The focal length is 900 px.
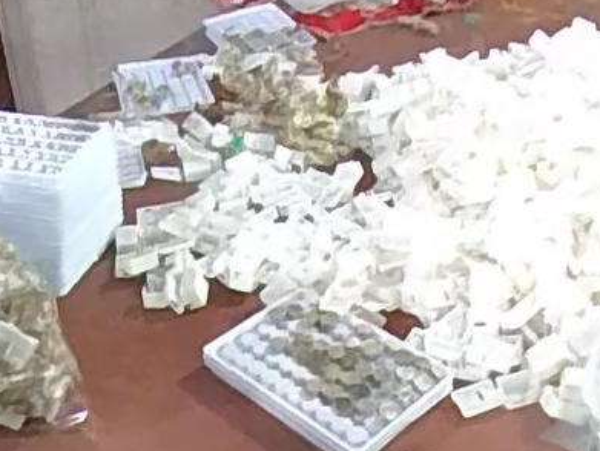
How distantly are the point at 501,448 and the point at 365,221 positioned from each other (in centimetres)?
23.2

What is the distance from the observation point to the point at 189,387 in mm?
564

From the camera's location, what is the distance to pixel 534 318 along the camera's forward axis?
1.913 feet

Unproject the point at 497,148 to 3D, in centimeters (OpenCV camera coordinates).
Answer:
(15.2, -6.0, 70.2)

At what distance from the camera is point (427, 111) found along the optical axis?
78.2 centimetres

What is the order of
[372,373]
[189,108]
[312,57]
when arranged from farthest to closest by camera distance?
[312,57]
[189,108]
[372,373]

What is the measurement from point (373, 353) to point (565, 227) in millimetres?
170

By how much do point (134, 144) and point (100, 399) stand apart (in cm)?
35.9

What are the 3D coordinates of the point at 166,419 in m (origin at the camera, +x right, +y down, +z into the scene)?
(-0.080, 0.117, 0.536)

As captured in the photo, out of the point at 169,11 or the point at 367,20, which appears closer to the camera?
the point at 367,20

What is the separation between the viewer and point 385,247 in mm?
658

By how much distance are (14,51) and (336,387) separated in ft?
3.62

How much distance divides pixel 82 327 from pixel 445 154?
1.027ft

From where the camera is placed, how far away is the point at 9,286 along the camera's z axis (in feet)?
1.87

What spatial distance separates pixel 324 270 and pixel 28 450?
23.8cm

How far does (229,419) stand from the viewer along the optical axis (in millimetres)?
539

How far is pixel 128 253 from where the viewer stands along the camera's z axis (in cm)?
67.6

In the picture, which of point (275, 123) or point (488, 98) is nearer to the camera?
point (488, 98)

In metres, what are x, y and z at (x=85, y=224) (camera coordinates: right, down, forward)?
(-0.158, -0.001, 0.652)

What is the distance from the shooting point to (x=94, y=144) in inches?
25.56

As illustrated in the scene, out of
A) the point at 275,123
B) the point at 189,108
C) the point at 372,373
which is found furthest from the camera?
the point at 189,108

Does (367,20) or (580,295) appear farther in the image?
(367,20)

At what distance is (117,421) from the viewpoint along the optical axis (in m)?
0.54
